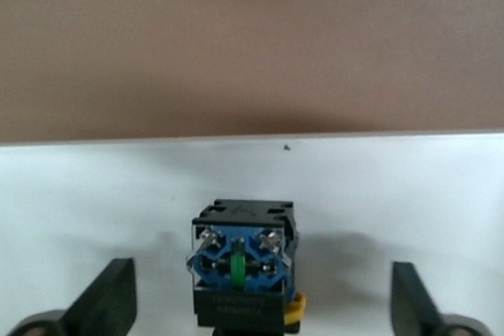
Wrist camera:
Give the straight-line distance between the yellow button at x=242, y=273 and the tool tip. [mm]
The straight-line distance between the gripper tips and the yellow button at x=242, y=273 is 13 millimetres.
